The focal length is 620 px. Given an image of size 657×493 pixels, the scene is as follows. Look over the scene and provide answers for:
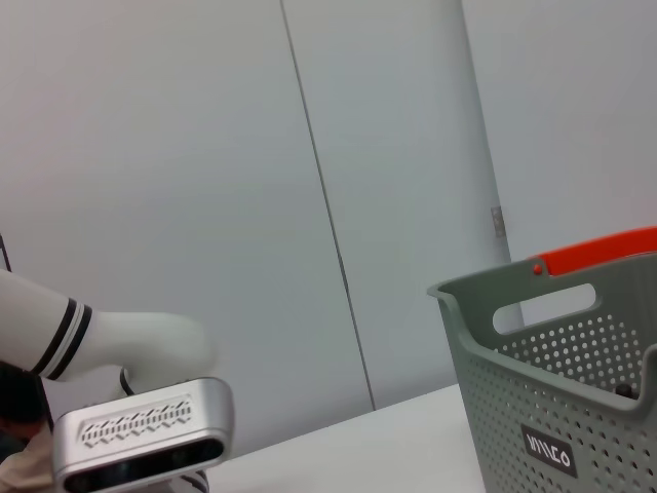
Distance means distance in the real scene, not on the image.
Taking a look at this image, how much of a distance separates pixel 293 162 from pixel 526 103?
314 mm

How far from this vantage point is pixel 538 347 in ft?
1.963

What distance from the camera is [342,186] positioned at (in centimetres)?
86.4

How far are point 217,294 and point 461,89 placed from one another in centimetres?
45.3

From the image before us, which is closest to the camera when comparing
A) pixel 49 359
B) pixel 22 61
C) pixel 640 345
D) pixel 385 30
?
pixel 49 359

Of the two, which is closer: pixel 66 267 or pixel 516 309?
pixel 66 267

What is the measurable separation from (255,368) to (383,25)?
504 mm

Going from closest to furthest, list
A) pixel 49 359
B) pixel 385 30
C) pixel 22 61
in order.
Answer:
pixel 49 359 < pixel 22 61 < pixel 385 30

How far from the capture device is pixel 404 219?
89.1 centimetres

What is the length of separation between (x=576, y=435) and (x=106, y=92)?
2.169ft

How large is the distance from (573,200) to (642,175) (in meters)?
0.110

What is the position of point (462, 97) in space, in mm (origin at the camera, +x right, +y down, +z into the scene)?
(184, -221, 903)

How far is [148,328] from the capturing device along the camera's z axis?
0.546 metres

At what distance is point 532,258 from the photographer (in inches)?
23.58

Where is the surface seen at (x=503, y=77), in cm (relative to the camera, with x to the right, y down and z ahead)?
(22.5, -23.0, 83.6)

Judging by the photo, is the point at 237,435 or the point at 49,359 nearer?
the point at 49,359

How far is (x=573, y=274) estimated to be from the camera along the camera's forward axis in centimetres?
60.4

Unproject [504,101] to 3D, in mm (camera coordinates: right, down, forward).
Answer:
(229, -201, 844)

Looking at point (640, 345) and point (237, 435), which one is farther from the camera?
point (237, 435)

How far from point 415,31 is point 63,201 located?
20.57 inches

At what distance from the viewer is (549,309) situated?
881mm

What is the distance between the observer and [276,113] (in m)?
0.834

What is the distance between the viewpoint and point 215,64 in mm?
809
